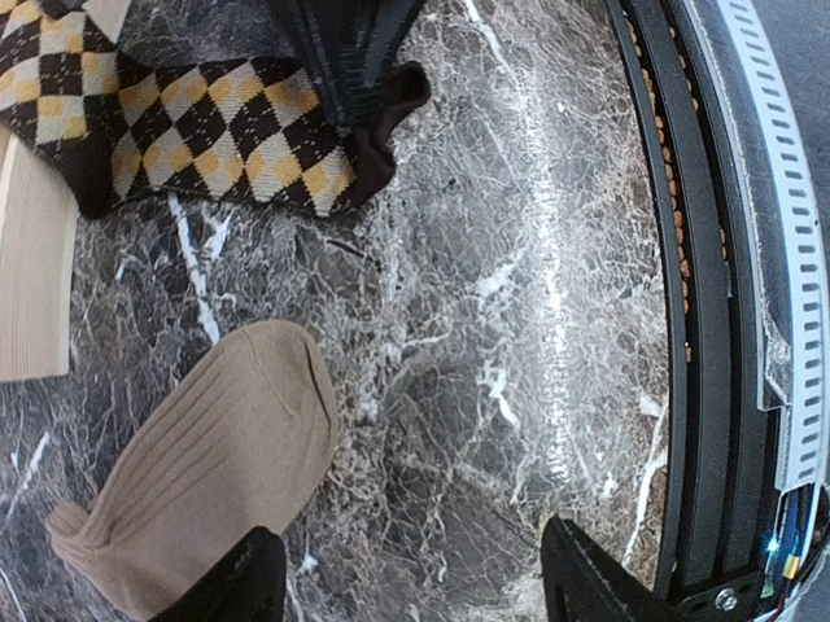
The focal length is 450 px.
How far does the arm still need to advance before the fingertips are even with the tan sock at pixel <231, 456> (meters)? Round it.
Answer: Approximately 0.06 meters
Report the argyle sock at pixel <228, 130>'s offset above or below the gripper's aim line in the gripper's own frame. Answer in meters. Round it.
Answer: Up 0.09 meters
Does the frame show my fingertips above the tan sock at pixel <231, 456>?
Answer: No
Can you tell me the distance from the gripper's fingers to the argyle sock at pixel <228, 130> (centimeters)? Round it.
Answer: Approximately 18 centimeters
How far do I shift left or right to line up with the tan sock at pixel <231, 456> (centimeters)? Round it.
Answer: Left 7 centimeters
